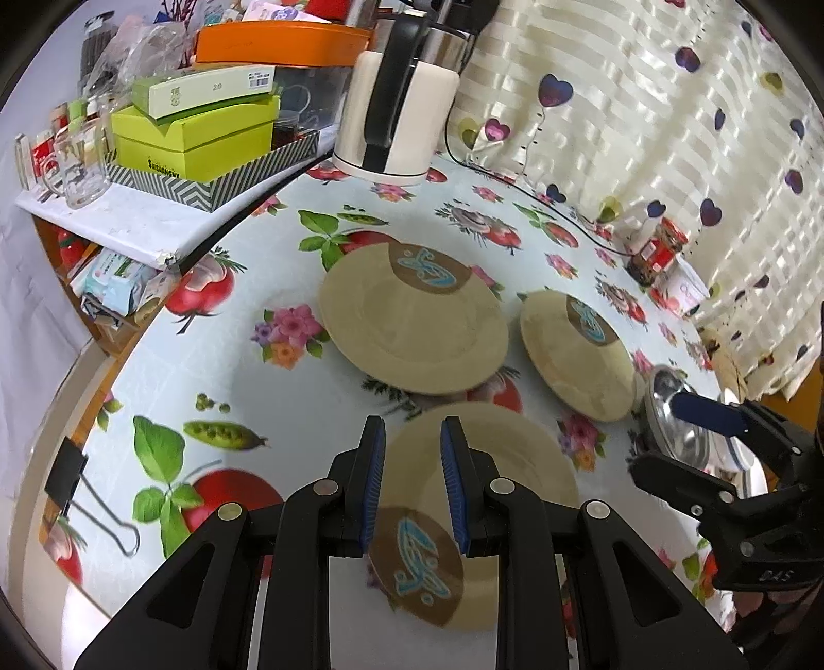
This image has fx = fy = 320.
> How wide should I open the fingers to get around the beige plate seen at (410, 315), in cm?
I'd put it at 14.7 cm.
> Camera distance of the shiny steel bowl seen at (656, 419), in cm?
Roughly 21.7 cm from the viewpoint.
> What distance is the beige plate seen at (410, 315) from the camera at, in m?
Maybe 0.245 m.
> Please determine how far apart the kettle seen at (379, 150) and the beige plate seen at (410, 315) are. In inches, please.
My estimate is 9.6 in.
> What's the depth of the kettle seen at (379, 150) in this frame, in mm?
I'd estimate 341 mm.
